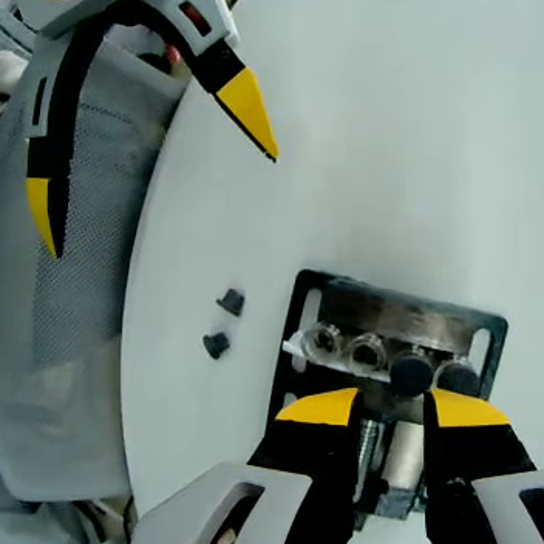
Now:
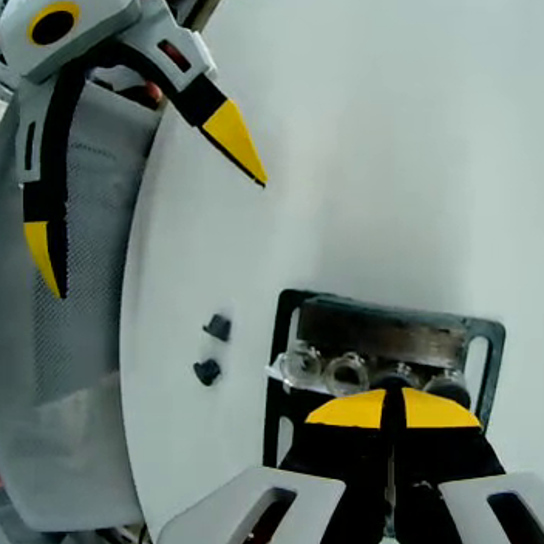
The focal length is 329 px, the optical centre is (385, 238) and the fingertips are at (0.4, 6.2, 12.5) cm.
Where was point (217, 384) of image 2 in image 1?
[225, 358]
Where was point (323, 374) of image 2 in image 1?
[342, 353]
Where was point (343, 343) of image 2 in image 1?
[361, 324]
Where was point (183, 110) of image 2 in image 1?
[199, 75]
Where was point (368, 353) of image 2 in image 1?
[384, 335]
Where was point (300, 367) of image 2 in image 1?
[318, 344]
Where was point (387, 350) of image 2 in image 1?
[402, 333]
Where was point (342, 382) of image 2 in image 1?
[359, 362]
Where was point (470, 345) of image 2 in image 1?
[475, 335]
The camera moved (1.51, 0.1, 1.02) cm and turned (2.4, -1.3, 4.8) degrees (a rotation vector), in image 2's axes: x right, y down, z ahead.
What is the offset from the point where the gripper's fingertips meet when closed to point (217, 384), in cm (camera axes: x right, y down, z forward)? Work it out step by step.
Match in image 1: (225, 358)
Lens distortion: too large to triangulate
Depth ≈ 19.5 cm
Right of the camera ≈ -11.9 cm
Down from the camera ≈ 10.3 cm
Offset = (right, down, depth) - fingertips = (-11.9, 10.3, 19.5) - (0.4, 6.2, 12.5) = (-12.3, 4.1, 7.0) cm
Between the fingers? no
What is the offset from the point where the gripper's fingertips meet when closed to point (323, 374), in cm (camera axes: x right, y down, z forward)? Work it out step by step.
Match in image 1: (342, 353)
Lens distortion: too large to triangulate
Depth ≈ 14.2 cm
Right of the camera ≈ -2.9 cm
Down from the camera ≈ 6.3 cm
Offset = (right, down, depth) - fingertips = (-2.9, 6.3, 14.2) - (0.4, 6.2, 12.5) = (-3.3, 0.1, 1.7) cm
Between the fingers? no
